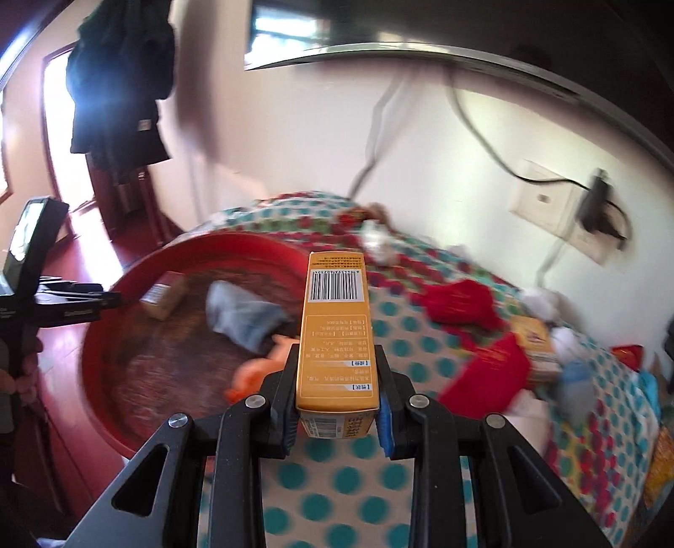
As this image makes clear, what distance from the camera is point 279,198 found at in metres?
0.510

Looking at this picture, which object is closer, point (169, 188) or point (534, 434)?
point (534, 434)

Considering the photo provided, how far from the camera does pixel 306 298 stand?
117 millimetres

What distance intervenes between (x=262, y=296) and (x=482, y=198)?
1.159ft

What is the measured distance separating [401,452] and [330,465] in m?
0.148

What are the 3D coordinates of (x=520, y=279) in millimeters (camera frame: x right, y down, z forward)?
(307, -13, 351)

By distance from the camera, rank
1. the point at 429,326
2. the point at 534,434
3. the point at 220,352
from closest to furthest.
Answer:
the point at 534,434, the point at 220,352, the point at 429,326

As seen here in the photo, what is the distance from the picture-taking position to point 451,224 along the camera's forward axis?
1.308 ft

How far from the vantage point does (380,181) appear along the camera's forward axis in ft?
1.472

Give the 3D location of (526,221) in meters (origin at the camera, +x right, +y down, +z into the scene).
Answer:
(0.287, -0.098, 0.304)

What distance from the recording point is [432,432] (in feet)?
0.202

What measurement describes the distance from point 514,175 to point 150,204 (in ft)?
4.149

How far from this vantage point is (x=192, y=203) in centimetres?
110.7

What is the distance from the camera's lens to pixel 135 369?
216 mm

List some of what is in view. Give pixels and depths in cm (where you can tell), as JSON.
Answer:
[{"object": "red box", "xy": [161, 295], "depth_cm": 26.7}, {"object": "basin", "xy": [235, 249], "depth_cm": 37.3}, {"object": "blue cloth", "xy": [244, 316], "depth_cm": 24.0}, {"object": "bedspread", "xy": [345, 501], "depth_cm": 15.0}, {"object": "long orange box", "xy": [335, 320], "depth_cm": 10.8}, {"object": "charger", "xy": [597, 206]}]

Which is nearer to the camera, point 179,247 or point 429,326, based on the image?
point 429,326

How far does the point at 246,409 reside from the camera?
2.83 inches

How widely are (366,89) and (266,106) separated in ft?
0.966
